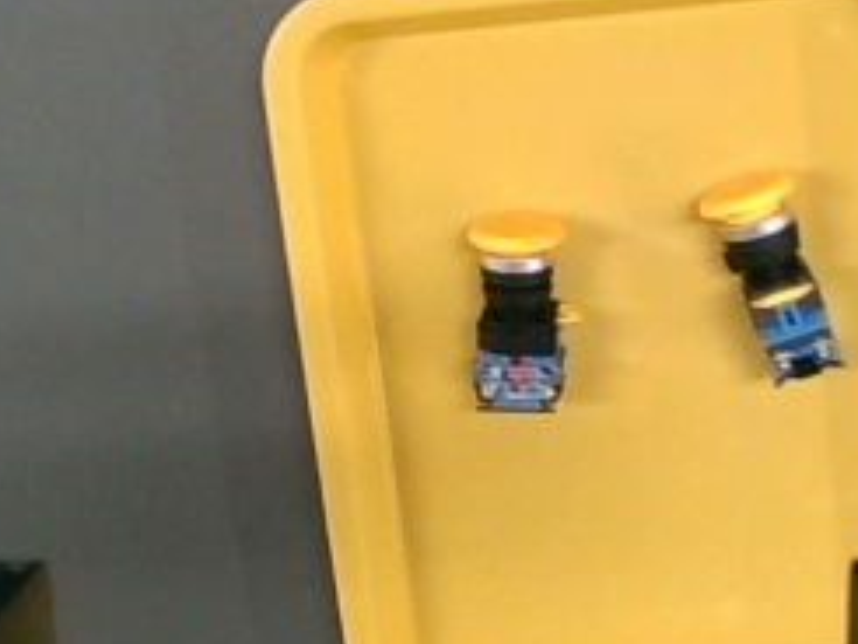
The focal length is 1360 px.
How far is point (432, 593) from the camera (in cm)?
60.0
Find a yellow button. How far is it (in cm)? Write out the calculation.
Location: (740, 197)
Edges: (698, 211), (793, 187)
Apparent size = sqrt((793 - 698)^2 + (211 - 187)^2) = 98 px
Actual size ≈ 3.8 cm
Distance = focal length * actual size / apparent size = 1360 * 3.8 / 98 = 52.7 cm
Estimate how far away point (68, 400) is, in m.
0.599
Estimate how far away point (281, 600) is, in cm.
60.7
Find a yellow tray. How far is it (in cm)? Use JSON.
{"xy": [600, 579], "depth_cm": 59.2}
